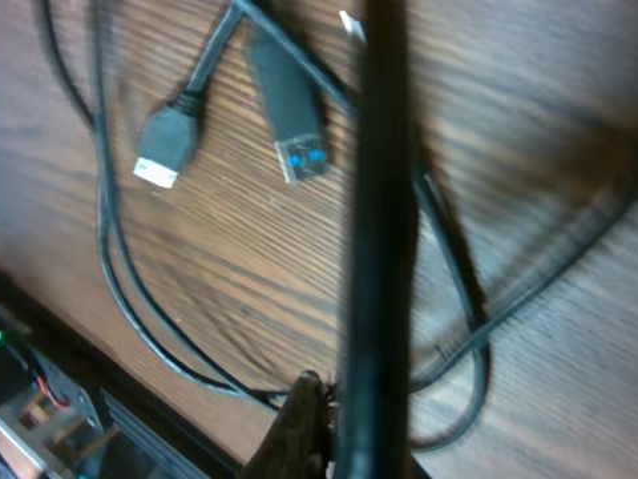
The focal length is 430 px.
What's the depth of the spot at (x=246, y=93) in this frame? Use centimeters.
13.3 cm

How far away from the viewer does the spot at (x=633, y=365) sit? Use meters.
0.103 m

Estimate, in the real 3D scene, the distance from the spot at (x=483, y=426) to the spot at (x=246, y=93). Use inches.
5.3 in

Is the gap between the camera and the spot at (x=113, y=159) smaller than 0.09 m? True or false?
false

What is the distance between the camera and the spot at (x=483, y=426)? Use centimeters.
14.5 cm

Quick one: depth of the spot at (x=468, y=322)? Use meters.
0.124 m

